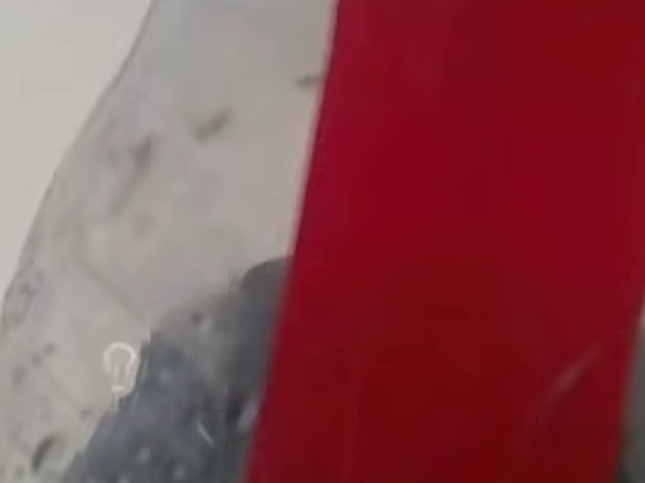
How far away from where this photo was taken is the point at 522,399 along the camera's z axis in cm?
11.8

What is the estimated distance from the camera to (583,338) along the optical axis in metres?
0.126

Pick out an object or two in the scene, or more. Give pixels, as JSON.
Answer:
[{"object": "plain red strip", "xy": [478, 287]}]

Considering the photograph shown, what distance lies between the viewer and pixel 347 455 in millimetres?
112

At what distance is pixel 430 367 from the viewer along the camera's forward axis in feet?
0.402

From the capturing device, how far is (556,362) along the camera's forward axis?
0.403ft
